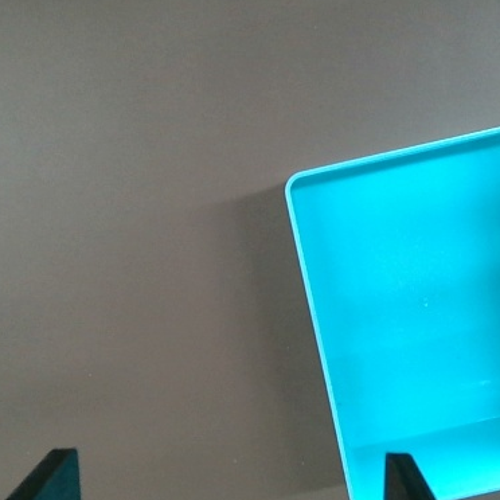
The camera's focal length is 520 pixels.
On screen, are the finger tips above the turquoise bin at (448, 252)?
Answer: no
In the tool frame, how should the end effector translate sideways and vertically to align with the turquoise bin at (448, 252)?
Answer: 193 mm to the right; 41 mm up
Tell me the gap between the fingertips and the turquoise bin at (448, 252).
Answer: approximately 414 mm
